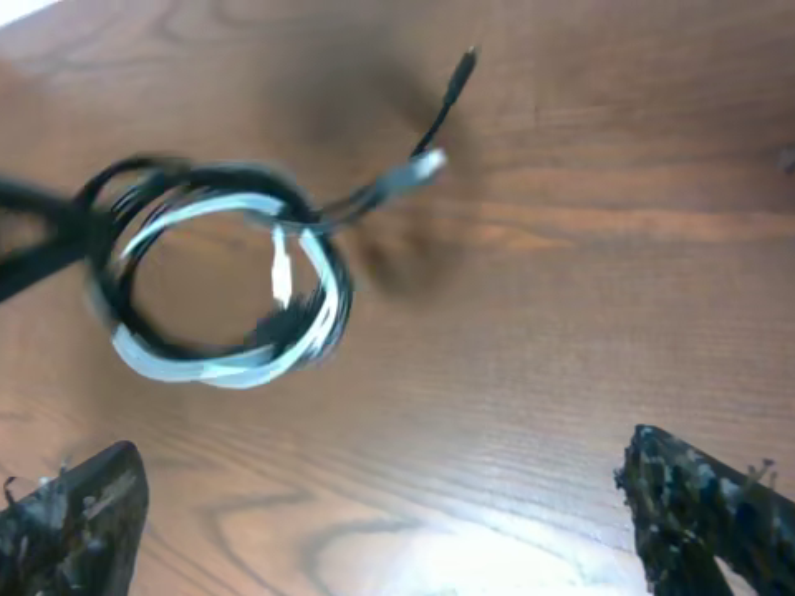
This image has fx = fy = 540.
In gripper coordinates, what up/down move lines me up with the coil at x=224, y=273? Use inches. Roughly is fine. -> You'd move 4 in down.
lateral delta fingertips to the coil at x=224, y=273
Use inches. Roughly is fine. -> Looks like 5 in left.
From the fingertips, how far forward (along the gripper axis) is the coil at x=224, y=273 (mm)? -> The coil at x=224, y=273: 354 mm.
